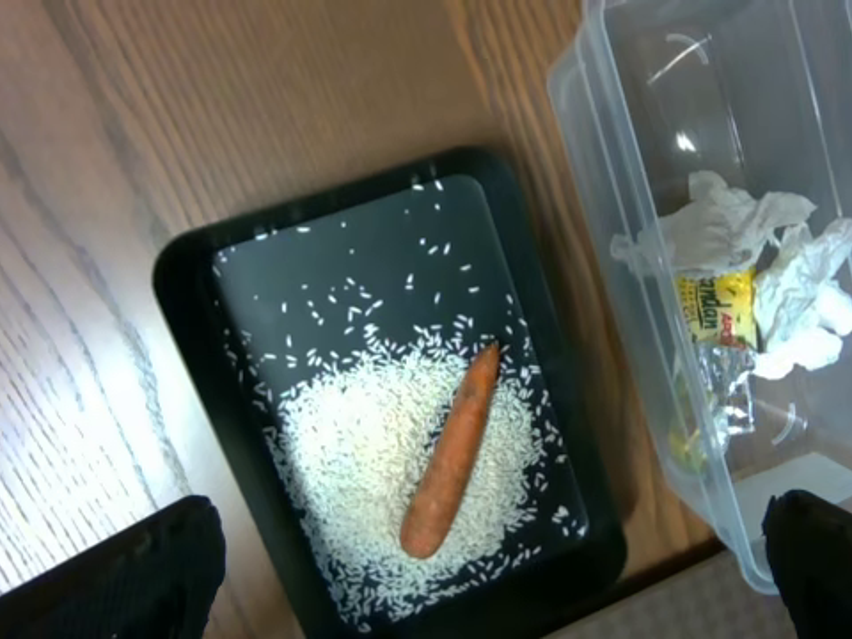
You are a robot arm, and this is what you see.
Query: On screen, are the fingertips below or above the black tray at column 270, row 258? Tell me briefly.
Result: The fingertips appear below the black tray at column 270, row 258 in the 2D image.
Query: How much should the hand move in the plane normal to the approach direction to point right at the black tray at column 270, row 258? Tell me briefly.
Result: Go 12.2 centimetres to the left and 3.8 centimetres down.
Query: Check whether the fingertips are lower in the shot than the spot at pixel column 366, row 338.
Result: Yes.
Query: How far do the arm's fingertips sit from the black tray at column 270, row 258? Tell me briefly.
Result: Roughly 26.4 centimetres.
